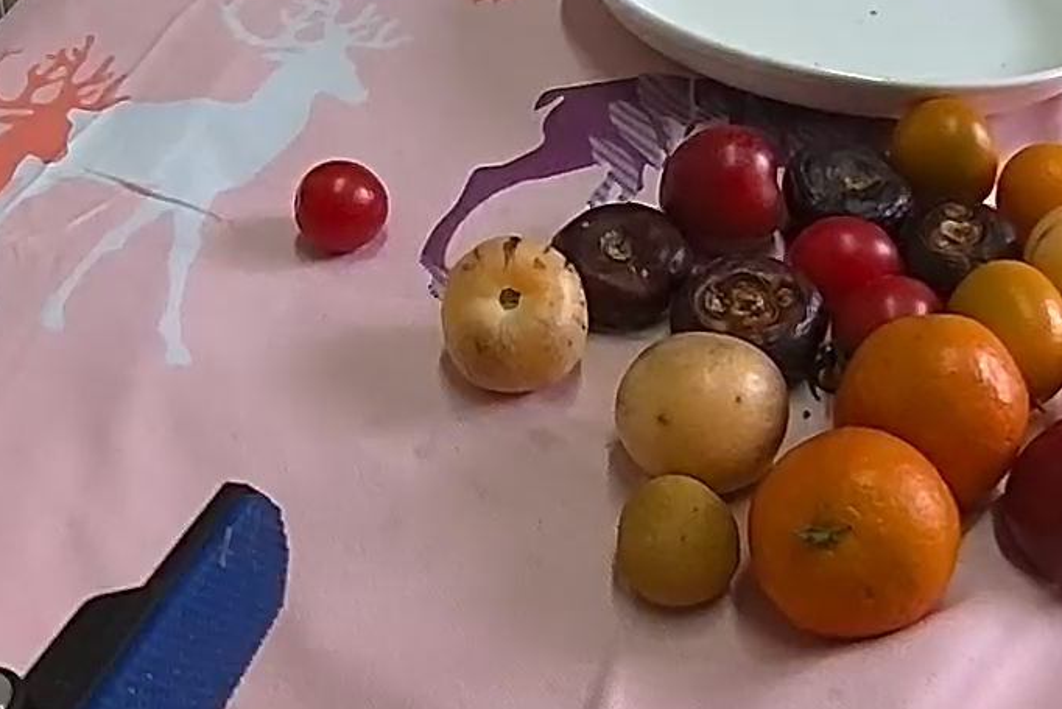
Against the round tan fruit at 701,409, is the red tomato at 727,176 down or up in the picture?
up
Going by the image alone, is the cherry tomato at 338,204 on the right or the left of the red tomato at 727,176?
left
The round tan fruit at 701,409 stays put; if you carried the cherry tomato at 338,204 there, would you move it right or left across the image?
right
